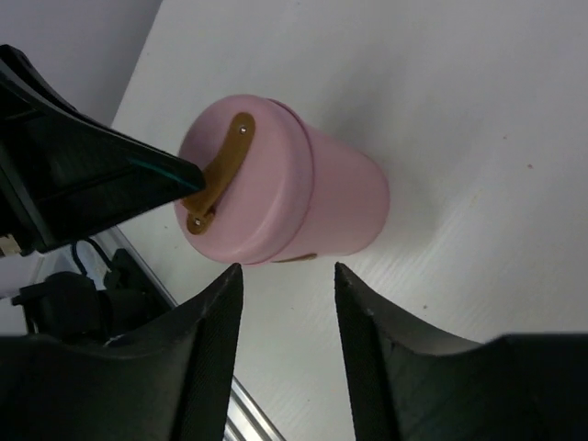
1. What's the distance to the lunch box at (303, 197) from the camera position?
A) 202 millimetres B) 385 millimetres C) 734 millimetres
A
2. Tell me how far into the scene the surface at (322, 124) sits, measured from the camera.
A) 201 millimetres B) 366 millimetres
B
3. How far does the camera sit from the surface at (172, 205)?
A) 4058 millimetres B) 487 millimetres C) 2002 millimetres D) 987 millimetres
B
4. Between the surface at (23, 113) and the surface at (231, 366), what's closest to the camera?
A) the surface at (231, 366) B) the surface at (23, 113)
A
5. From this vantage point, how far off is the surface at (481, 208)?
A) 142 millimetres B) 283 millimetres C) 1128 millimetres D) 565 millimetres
B
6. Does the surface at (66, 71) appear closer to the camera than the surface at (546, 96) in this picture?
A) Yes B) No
B
